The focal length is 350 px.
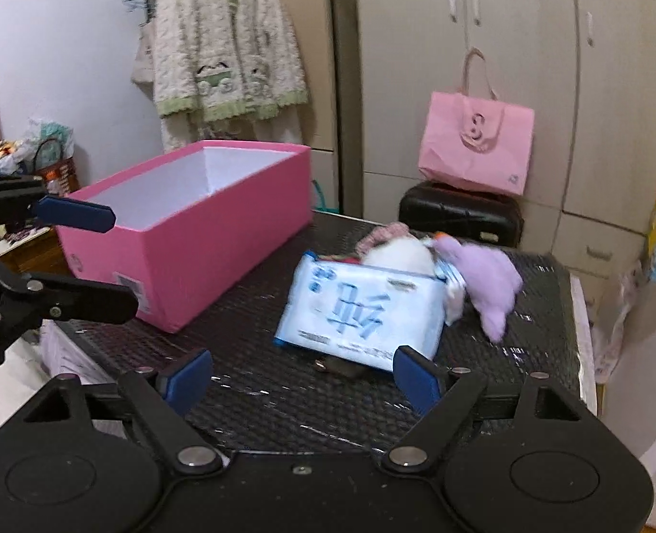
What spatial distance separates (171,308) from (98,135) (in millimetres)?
1417

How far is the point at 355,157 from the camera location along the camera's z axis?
1.261 meters

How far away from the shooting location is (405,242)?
311 mm

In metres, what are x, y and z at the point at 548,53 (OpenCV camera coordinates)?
(0.643, -0.605, 0.744)

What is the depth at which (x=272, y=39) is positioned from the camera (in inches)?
42.12

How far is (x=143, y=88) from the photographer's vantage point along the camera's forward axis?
1.346 meters

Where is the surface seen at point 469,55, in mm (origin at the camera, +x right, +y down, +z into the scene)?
(427, -619, 867)

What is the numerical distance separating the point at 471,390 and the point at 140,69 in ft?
5.568

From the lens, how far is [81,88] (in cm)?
109.9

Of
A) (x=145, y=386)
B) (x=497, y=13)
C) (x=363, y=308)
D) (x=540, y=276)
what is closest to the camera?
(x=145, y=386)

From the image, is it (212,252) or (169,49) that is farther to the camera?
(169,49)

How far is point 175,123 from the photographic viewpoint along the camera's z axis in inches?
39.17

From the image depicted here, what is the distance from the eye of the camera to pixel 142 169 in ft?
1.455

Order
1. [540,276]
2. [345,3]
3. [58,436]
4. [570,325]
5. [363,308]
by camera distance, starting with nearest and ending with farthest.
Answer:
[58,436] < [363,308] < [570,325] < [540,276] < [345,3]

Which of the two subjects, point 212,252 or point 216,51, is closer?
point 212,252

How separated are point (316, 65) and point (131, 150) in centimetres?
91.4

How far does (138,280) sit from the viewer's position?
0.284 m

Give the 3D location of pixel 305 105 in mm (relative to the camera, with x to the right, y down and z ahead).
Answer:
(-81, -641, 1325)

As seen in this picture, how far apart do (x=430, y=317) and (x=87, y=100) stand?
1588 millimetres

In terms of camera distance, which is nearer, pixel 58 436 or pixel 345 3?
pixel 58 436

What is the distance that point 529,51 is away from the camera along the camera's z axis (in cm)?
77.2

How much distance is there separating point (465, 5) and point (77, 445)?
1.182 m

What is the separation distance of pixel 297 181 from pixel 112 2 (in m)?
1.482
